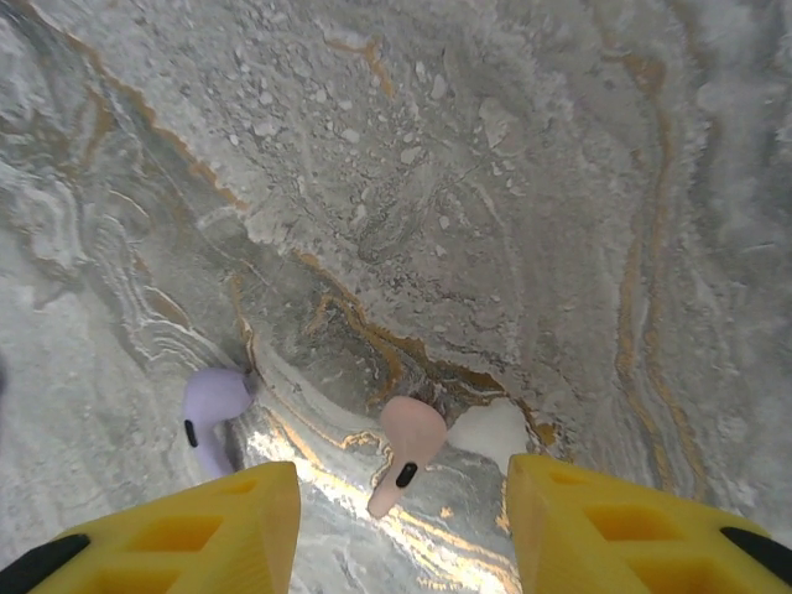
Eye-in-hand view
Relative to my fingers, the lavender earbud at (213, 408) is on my left.
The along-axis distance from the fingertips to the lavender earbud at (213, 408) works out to 2.8 cm.
